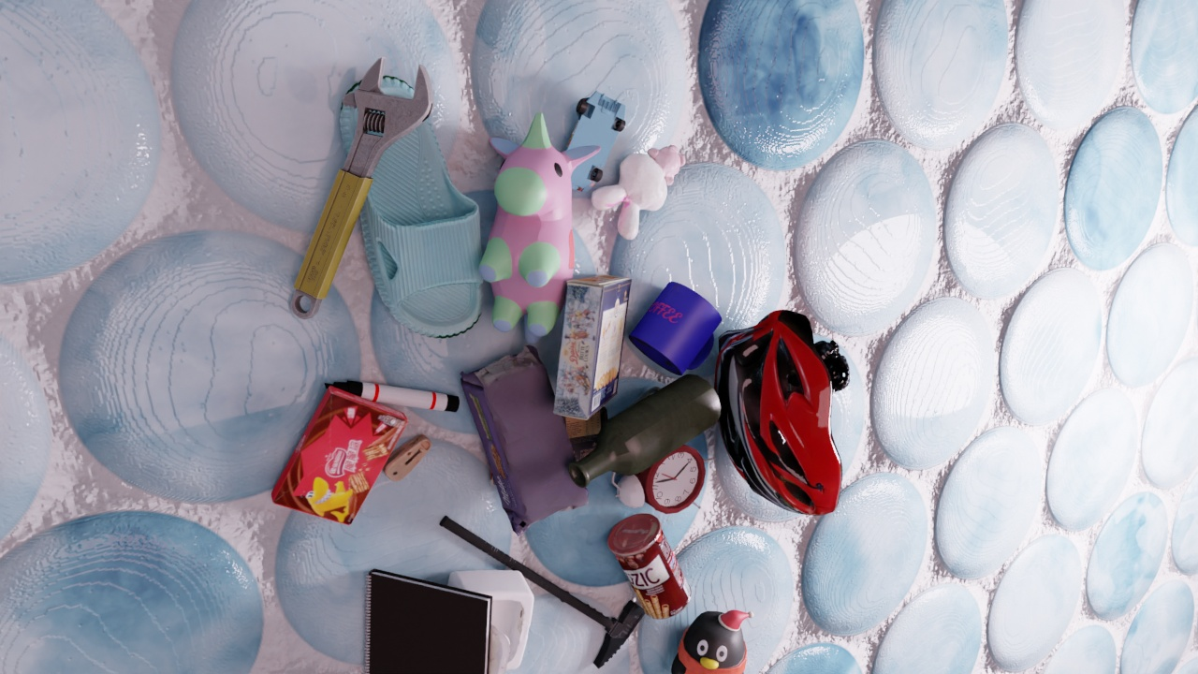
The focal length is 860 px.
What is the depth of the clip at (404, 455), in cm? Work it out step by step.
Opposite edges: (387, 477), (427, 437)
True span across the view ≈ 6.2 cm
Span in the image = √((427 − 387)² + (477 − 437)²) = 57 px
Distance = focal length × true span ÷ span in the image = 860 × 6.2 ÷ 57 = 93.5 cm
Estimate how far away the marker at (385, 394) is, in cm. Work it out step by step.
Opposite edges: (327, 385), (460, 404)
True span across the view ≈ 14.2 cm
Span in the image = √((460 − 327)² + (404 − 385)²) = 134 px
Distance = focal length × true span ÷ span in the image = 860 × 14.2 ÷ 134 = 91.1 cm
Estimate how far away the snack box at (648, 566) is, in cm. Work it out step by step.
Opposite edges: (626, 517), (672, 615)
True span across the view ≈ 13.9 cm
Span in the image = √((672 − 626)² + (615 − 517)²) = 108 px
Distance = focal length × true span ÷ span in the image = 860 × 13.9 ÷ 108 = 110.7 cm
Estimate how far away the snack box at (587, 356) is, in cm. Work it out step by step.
Opposite edges: (599, 275), (583, 420)
True span across the view ≈ 16.2 cm
Span in the image = √((599 − 583)² + (420 − 275)²) = 146 px
Distance = focal length × true span ÷ span in the image = 860 × 16.2 ÷ 146 = 95.4 cm
